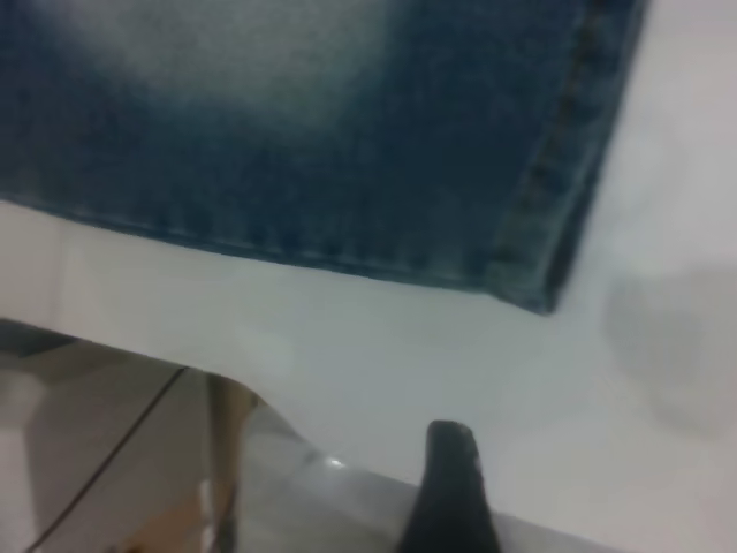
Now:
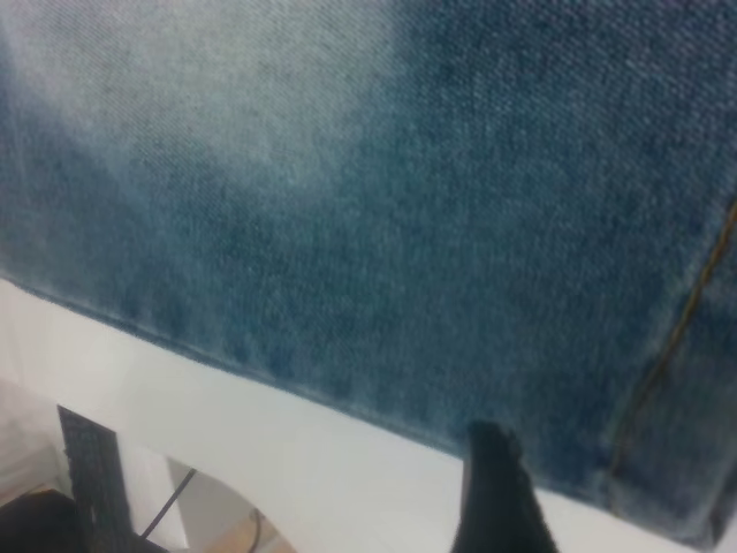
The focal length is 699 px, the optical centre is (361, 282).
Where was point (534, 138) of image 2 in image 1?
[495, 95]
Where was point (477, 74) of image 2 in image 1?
[464, 55]
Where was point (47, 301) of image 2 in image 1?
[58, 219]
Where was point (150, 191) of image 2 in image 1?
[193, 125]
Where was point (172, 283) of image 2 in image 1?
[200, 197]
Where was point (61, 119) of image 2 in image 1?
[116, 66]
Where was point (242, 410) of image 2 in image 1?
[243, 298]
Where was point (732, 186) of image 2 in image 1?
[601, 124]
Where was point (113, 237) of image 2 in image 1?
[147, 161]
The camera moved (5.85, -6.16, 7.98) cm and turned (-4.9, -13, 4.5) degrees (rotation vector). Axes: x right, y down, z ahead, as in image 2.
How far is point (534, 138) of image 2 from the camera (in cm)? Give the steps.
In image 1: (495, 95)
Lens distortion: small
Corrected for the turn = (495, 95) rotated by (4.9, 13, -4.5) degrees = (657, -5)
Shift in y = -5 - 138 = -143 px
Pixels from centre = -5 - 282 = -287 px
Depth = (focal length * move down - pixels from centre * move ahead) / shift = (699 * (-6.16) - (-287) * 7.98) / (-143) = (-4305.84 - (-2290.26)) / (-143) = -2015.58 / (-143) = 14.1 cm
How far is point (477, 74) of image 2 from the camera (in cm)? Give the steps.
In image 1: (464, 55)
Lens distortion: small
Corrected for the turn = (464, 55) rotated by (4.9, 13, -4.5) degrees = (618, -44)
Shift in x = 618 - 477 = 141 px
Pixels from centre = 618 - 361 = 257 px
Depth = (focal length * move right - pixels from centre * move ahead) / shift = (699 * 5.85 - 257 * 7.98) / 141 = (4089.15 - 2050.86) / 141 = 2038.29 / 141 = 14.5 cm
